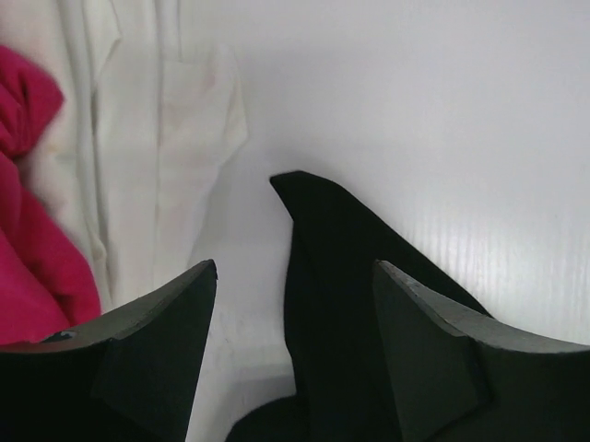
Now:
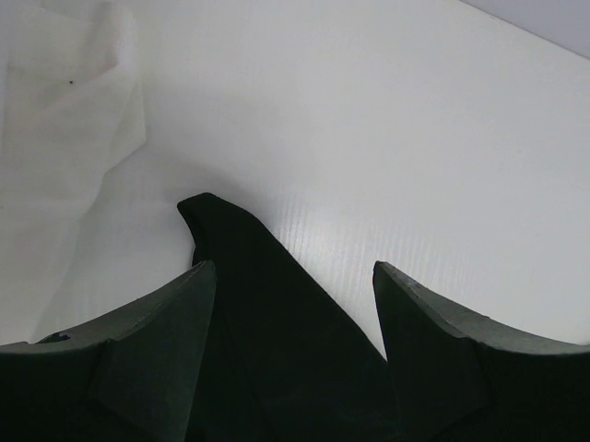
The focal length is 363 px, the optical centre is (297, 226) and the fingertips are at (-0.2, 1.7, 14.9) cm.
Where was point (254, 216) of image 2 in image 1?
[343, 187]
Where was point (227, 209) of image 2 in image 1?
[313, 182]
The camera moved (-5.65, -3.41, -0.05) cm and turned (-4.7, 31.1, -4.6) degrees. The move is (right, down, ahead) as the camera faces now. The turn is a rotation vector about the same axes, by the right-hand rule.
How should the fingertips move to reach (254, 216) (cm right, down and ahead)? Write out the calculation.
In image 1: (343, 187)
Lens distortion: small
Without the rotation = (343, 187) rotated by (4.7, -31.1, 4.6) degrees = (141, 147)
Disparity in x = 141 - 254 = -113 px
Pixels from centre = 141 - 297 = -156 px
Depth = (focal length * move right - pixels from centre * move ahead) / disparity = (363 * (-5.65) - (-156) * (-0.05)) / (-113) = (-2050.95 - 7.8) / (-113) = -2058.75 / (-113) = 18.2 cm
Right of the camera = (x - centre x) * depth / focal length = (254 - 297) * 18.2 / 363 = -2.2 cm
Down from the camera = (y - centre y) * depth / focal length = (216 - 226) * 18.2 / 363 = -0.5 cm
Offset = (right, down, depth) - fingertips = (-2.2, -0.5, 18.2) - (-0.2, 1.7, 14.9) = (-2.0, -2.2, 3.3) cm
Between the fingers? no
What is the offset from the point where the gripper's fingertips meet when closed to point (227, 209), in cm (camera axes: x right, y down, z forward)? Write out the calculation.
In image 1: (313, 182)
Lens distortion: small
Without the rotation = (313, 182) rotated by (4.7, -31.1, 4.6) degrees = (104, 135)
Disparity in x = 104 - 227 = -123 px
Pixels from centre = 104 - 297 = -193 px
Depth = (focal length * move right - pixels from centre * move ahead) / disparity = (363 * (-5.65) - (-193) * (-0.05)) / (-123) = (-2050.95 - 9.65) / (-123) = -2060.6 / (-123) = 16.8 cm
Right of the camera = (x - centre x) * depth / focal length = (227 - 297) * 16.8 / 363 = -3.2 cm
Down from the camera = (y - centre y) * depth / focal length = (209 - 226) * 16.8 / 363 = -0.8 cm
Offset = (right, down, depth) - fingertips = (-3.2, -0.8, 16.8) - (-0.2, 1.7, 14.9) = (-3.0, -2.5, 1.9) cm
Between the fingers? no
